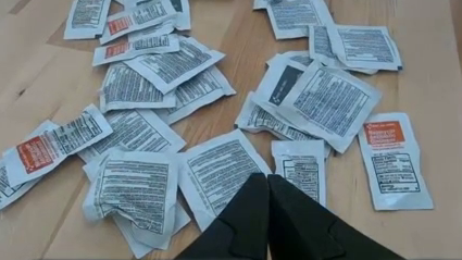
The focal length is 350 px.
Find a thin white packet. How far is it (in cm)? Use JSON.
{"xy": [299, 155], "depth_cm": 20.7}
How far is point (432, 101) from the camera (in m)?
0.234
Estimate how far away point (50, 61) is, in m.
0.259
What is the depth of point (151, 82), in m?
0.232
